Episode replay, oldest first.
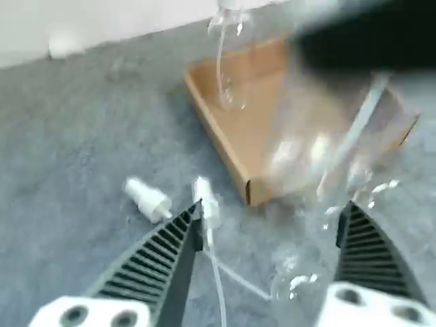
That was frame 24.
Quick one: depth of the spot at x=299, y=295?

about 0.213 meters

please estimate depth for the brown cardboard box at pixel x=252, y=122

about 0.307 meters

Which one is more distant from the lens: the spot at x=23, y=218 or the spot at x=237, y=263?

the spot at x=23, y=218

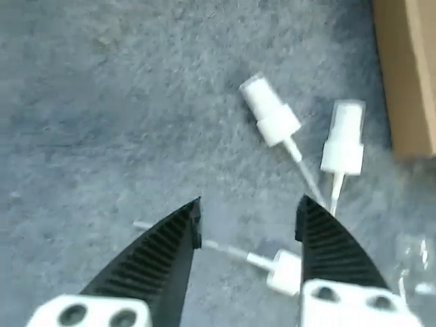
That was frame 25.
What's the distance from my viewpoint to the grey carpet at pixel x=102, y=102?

about 0.210 meters

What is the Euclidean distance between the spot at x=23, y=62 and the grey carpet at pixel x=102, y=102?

about 0.064 meters

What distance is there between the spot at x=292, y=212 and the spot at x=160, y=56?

about 0.134 meters

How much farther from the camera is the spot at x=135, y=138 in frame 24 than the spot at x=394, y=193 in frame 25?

0.116 meters

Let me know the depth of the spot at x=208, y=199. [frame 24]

about 0.257 meters

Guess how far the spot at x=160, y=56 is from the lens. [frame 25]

about 0.205 meters

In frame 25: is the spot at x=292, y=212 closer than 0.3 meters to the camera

yes

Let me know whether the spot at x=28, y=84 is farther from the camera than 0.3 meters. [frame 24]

yes

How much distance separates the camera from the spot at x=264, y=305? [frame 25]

about 0.205 meters

